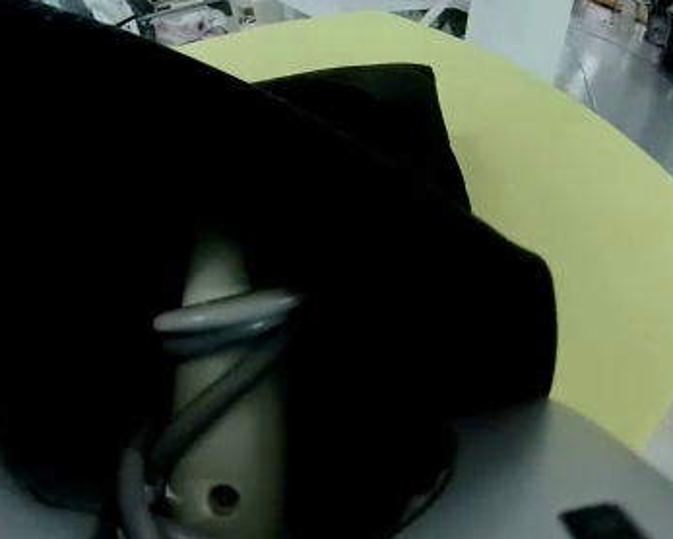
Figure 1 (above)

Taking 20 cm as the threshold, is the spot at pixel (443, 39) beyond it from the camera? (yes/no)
Yes.
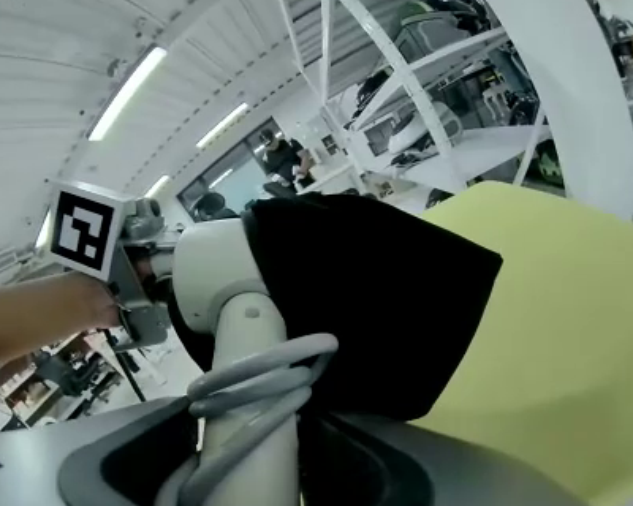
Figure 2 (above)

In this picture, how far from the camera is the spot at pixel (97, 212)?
Around 12.9 cm.
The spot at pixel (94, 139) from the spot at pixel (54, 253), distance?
Around 289.1 cm.
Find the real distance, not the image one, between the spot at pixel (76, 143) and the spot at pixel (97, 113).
Around 52.2 cm.
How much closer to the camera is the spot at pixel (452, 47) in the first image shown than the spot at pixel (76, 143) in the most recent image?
158.2 cm.
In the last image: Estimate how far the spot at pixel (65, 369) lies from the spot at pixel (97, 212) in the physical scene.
Around 345.8 cm.
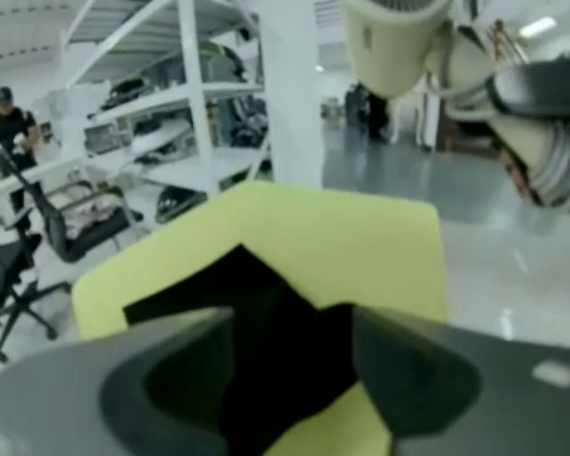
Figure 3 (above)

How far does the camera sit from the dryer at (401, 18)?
Around 8.1 cm.
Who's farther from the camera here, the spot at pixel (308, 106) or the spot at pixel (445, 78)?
The spot at pixel (308, 106).
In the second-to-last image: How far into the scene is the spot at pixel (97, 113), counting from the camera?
Around 184.4 cm.
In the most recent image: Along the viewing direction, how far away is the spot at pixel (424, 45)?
Around 9.8 cm.
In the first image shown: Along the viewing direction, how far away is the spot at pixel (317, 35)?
Around 36.4 cm.
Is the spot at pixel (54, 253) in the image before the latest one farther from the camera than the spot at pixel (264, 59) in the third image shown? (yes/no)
No.
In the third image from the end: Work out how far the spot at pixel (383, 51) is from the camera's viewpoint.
Around 32.9 cm.
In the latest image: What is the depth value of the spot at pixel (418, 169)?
Around 198.4 cm.
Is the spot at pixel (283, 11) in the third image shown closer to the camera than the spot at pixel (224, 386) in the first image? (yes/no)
No.
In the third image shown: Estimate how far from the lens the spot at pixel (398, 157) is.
Around 232.0 cm.
